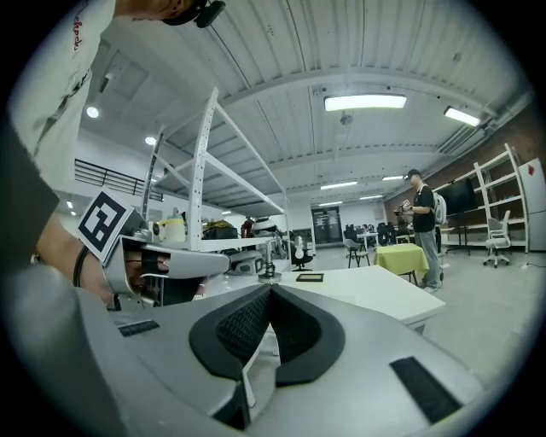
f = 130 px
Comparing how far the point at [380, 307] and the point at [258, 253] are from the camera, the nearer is the point at [380, 307].
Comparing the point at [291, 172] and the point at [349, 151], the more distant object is the point at [291, 172].
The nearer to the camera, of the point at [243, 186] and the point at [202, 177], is the point at [202, 177].
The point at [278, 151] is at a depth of 2.65 meters.
